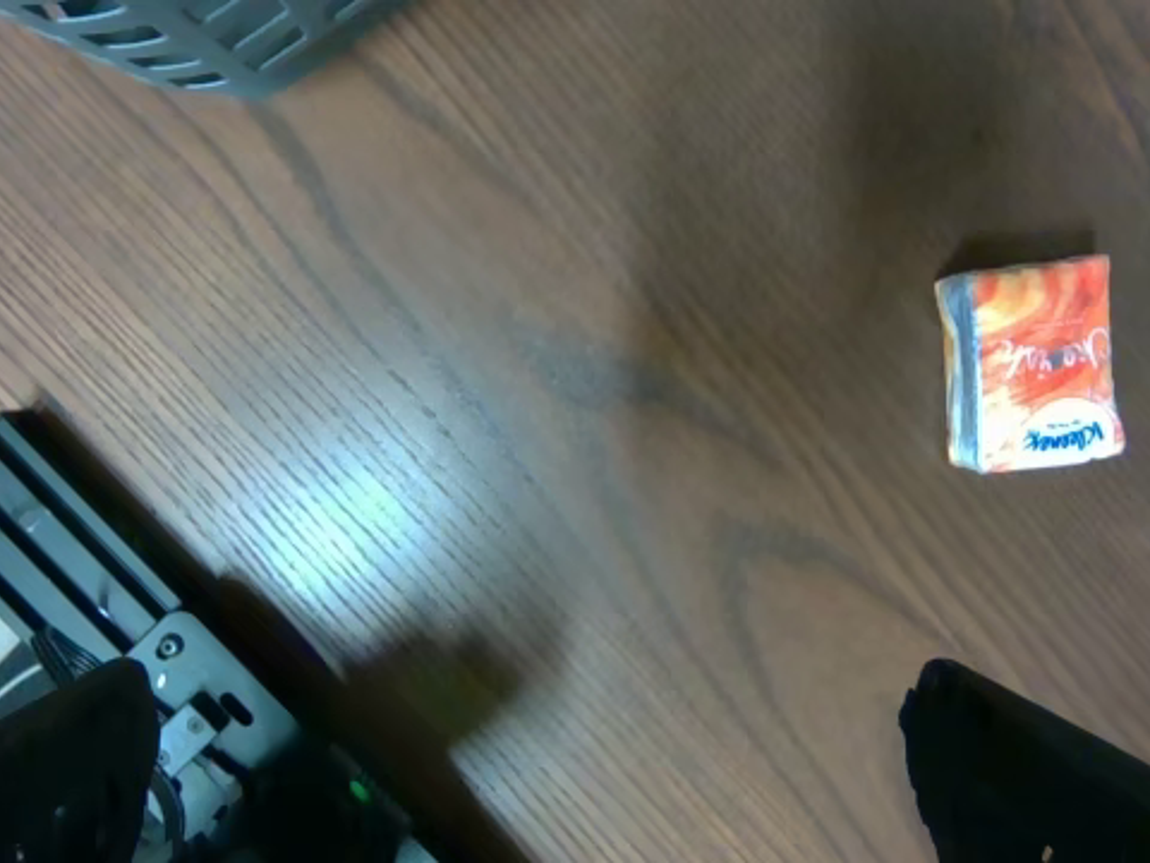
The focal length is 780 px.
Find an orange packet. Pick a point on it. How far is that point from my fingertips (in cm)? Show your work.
Where the fingertips would meet: at (516, 708), depth ≈ 9.5 cm
Orange packet: at (1026, 312), depth ≈ 26.9 cm
Ahead = object depth - fingertip depth = 26.9 - 9.5 = 17.4 cm
Right of the fingertips ≈ 17.6 cm
Down from the fingertips ≈ -7.6 cm
Total distance = √(ahead² + right² + down²) = √(17.4² + 17.6² + (-7.6)²) = 25.9 cm
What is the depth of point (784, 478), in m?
0.31
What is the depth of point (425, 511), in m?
0.32
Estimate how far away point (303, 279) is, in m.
0.31
